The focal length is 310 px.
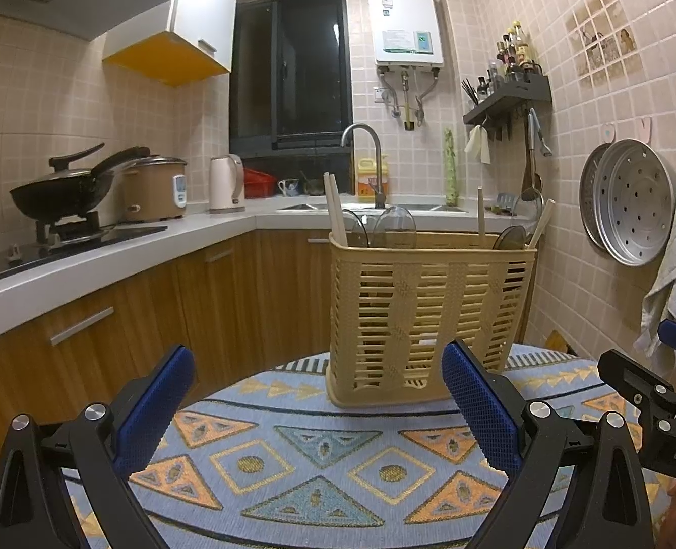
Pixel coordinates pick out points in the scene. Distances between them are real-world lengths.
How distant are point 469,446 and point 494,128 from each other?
4.404 feet

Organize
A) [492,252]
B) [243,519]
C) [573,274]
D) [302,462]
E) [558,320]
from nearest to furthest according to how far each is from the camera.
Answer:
[243,519] → [302,462] → [492,252] → [573,274] → [558,320]

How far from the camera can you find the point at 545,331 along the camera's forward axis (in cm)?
89.5

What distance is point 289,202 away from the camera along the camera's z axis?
1.434 metres

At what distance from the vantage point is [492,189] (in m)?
1.294

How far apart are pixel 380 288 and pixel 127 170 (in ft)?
3.669

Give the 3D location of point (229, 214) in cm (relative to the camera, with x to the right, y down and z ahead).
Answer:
(-40.4, -22.4, 109.6)

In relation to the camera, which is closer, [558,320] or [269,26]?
[558,320]

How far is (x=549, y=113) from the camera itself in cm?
75.4

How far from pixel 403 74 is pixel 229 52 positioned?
2.846 ft

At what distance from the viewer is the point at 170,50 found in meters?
0.829

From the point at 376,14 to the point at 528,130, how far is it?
1.001 meters

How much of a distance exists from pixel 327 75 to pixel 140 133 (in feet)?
3.344

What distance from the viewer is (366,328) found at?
241 mm

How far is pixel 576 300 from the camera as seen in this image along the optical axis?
28.07 inches

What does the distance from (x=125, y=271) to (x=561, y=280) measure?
114.5 cm

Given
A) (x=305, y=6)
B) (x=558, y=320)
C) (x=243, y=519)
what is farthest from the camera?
(x=305, y=6)

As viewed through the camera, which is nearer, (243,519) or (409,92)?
(243,519)

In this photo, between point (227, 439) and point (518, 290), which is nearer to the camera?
point (227, 439)

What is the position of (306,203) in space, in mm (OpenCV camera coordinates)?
(-151, -342, 1459)

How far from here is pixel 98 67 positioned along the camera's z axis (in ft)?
2.360

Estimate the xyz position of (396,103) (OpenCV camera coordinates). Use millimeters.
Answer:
(308, -862, 1381)

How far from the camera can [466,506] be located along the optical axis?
0.499ft
